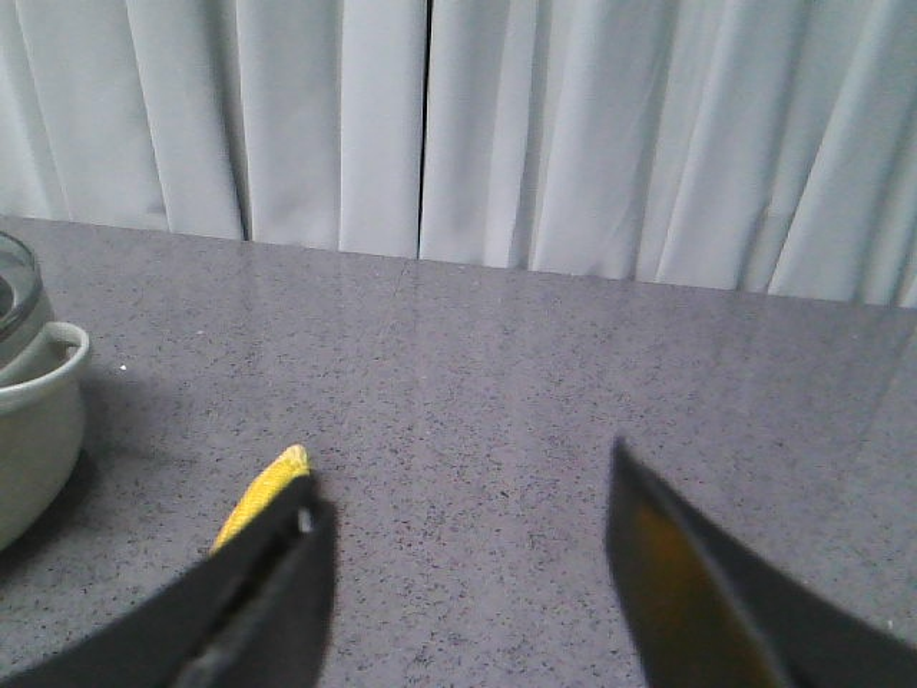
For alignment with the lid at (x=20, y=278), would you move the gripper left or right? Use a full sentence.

The lid at (x=20, y=278) is positioned to the gripper's left.

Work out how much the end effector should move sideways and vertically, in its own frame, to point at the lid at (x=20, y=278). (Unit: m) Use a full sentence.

To center the lid at (x=20, y=278) on the tool axis, the gripper moves 0.256 m left and 0.047 m down.

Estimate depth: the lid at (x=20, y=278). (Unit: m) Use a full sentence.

From where the picture was taken, the lid at (x=20, y=278) is about 0.412 m away.

